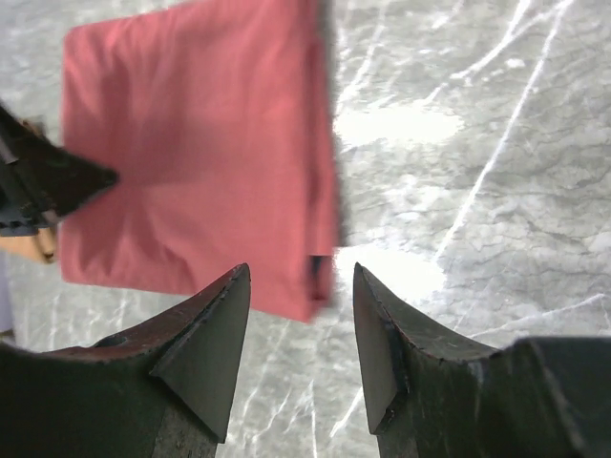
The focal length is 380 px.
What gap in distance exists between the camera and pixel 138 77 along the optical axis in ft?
1.088

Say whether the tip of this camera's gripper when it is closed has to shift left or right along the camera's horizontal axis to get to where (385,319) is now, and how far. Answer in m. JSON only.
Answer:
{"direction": "right", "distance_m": 0.023}

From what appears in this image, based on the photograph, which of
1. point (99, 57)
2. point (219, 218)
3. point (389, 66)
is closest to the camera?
point (389, 66)

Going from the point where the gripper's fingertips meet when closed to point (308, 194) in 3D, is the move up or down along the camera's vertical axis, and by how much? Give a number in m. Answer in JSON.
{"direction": "up", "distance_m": 0.042}

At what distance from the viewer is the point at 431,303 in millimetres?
250

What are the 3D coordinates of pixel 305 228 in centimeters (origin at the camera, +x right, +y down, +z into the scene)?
(-0.5, 0.1, 27.4)

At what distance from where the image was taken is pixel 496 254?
224mm

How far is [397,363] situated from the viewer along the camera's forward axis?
0.071m

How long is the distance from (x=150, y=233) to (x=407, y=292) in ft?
0.772

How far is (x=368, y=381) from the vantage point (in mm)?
106

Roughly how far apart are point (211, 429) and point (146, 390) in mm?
44

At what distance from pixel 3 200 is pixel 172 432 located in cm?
25.4

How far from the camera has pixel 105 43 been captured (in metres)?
0.338

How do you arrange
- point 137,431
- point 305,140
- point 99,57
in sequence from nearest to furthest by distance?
point 137,431
point 305,140
point 99,57

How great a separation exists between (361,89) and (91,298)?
432 mm

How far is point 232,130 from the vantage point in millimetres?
297

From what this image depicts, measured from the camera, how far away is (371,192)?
0.259m

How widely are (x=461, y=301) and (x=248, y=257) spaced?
0.163 metres

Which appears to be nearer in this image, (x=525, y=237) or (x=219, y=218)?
(x=525, y=237)

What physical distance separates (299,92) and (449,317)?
0.184 meters

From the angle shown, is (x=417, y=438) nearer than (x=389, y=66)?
Yes

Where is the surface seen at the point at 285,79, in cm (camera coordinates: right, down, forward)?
(-2.0, -10.5, 26.8)

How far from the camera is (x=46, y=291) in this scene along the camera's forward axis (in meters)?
0.543

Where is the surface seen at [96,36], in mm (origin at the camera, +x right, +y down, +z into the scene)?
(-199, -175, 341)

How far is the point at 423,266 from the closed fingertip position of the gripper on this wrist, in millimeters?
127

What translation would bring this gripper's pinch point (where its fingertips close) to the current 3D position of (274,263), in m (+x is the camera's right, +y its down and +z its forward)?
(-0.025, 0.010, 0.143)

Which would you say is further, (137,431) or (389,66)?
(389,66)
